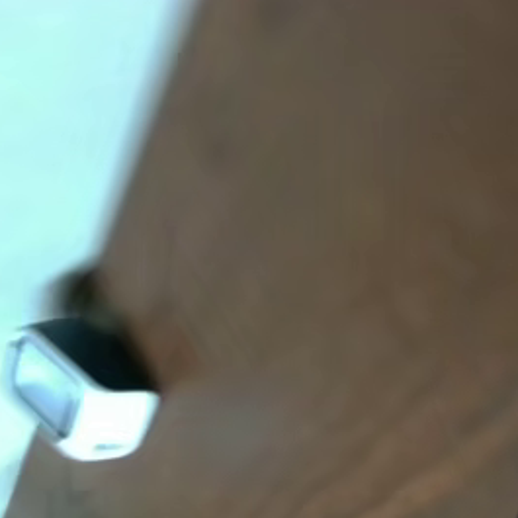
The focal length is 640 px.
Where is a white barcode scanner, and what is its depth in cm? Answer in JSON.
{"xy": [81, 384], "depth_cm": 50.9}
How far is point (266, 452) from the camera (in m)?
0.431
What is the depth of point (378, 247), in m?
0.334
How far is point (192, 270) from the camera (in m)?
0.469
